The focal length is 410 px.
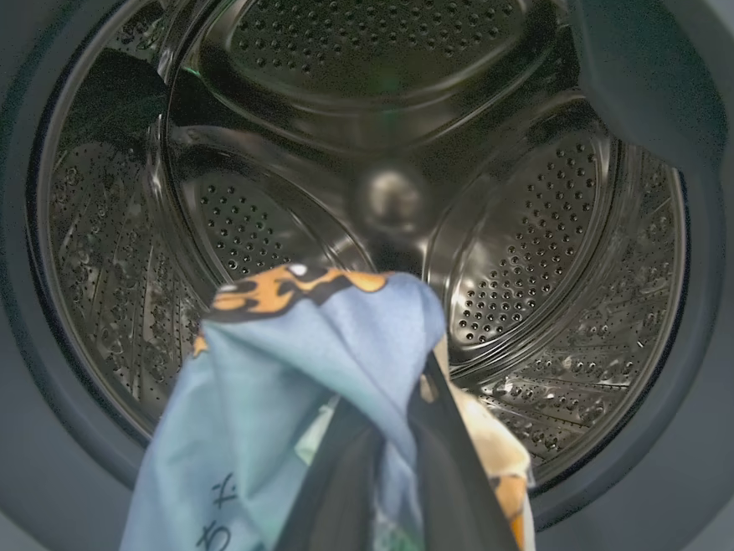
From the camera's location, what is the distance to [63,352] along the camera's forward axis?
0.705 ft

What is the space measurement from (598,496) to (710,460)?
0.237 ft

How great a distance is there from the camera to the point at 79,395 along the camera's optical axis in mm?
217

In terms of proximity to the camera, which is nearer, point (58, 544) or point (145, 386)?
point (58, 544)

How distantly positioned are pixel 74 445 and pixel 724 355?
0.971ft

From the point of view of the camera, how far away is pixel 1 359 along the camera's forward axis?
0.575ft

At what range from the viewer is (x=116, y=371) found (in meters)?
0.248

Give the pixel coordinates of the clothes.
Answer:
(291, 377)

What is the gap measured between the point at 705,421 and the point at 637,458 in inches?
1.94

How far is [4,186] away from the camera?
0.547 ft

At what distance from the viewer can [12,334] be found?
0.183 m

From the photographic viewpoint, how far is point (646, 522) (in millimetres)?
171

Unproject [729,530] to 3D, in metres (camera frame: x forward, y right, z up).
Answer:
(0.136, 0.135, -0.096)

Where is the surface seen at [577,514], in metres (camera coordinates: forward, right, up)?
(0.210, 0.114, -0.130)

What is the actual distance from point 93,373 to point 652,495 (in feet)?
0.940

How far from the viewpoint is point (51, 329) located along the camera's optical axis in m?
0.209

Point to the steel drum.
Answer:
[375, 68]
